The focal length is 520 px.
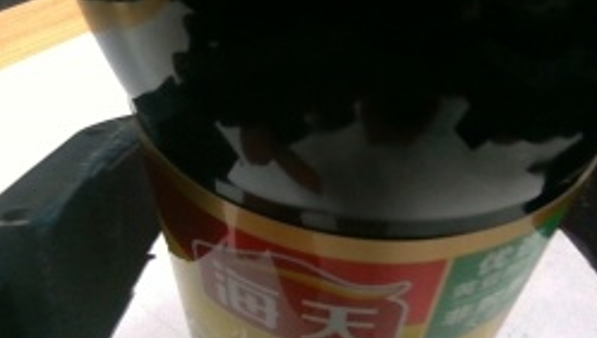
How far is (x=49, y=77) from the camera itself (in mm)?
292

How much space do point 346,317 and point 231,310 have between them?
0.014 m

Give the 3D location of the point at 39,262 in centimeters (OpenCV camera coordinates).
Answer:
(-3.2, 1.2, 6.6)

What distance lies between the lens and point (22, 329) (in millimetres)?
69

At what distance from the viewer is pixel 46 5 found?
0.361 m

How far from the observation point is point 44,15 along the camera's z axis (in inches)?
13.76

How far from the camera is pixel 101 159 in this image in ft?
0.260

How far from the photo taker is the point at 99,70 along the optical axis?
0.298 m

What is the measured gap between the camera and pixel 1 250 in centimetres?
6.6

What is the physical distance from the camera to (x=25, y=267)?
66mm

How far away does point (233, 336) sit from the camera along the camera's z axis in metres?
0.064

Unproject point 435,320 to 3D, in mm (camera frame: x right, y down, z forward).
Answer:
(15, 16, 54)

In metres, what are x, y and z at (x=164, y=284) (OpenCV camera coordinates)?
(-0.050, 0.043, 0.196)
